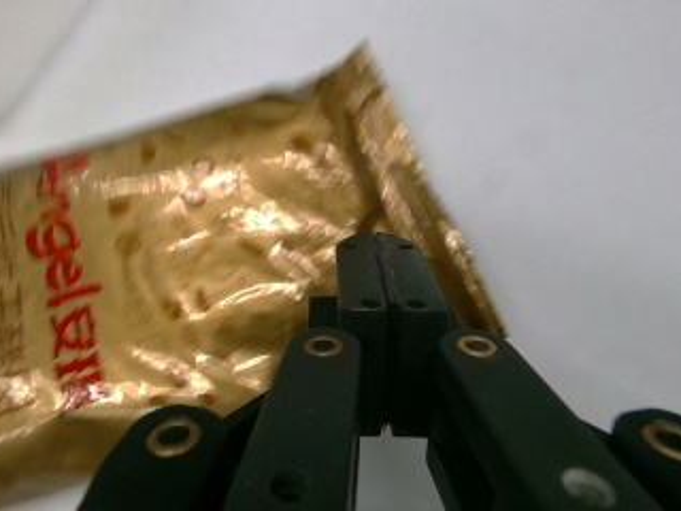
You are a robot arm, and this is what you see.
* **extra depth of the surface at column 467, row 41 over the surface at column 579, row 173:** 2.6 cm.
* **nearer of the surface at column 79, row 64 and the surface at column 490, row 224:** The surface at column 490, row 224.
* **the surface at column 109, row 158 range from camera:** 14.6 cm.
* **the surface at column 330, row 84 depth estimate:** 15.8 cm.
* **spatial distance the surface at column 330, row 84 to the surface at column 490, row 224:** 7.1 cm.
* **the surface at column 56, row 384 depth estimate:** 10.5 cm.
